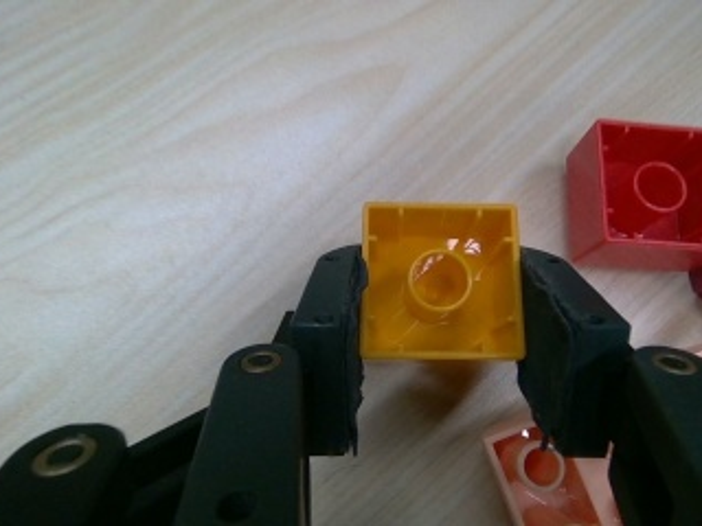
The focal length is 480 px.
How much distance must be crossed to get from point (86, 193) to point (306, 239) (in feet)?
0.199

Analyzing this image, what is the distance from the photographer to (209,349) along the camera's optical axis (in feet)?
0.400

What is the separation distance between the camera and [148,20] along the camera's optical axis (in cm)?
15.0

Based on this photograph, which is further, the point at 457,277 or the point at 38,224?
the point at 38,224

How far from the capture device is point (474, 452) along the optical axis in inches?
4.41

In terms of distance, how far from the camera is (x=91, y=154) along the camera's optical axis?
0.138m

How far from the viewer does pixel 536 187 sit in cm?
13.0

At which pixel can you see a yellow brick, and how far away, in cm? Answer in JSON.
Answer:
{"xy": [439, 235], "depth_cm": 9.9}

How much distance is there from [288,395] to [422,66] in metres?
0.114

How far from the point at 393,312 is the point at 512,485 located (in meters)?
0.043

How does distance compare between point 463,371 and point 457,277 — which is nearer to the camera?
point 457,277

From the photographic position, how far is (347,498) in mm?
111

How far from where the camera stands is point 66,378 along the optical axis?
12.1cm

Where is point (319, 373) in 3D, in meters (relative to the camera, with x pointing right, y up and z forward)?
(-0.005, -0.017, 0.075)

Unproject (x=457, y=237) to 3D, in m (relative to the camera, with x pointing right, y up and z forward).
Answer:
(0.022, 0.005, 0.098)

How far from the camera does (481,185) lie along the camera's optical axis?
0.131 meters

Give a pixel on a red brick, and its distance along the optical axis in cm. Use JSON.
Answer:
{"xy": [652, 196], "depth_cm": 11.2}

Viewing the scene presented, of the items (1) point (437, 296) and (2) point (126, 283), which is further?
(2) point (126, 283)

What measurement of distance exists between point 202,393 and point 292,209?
0.170ft
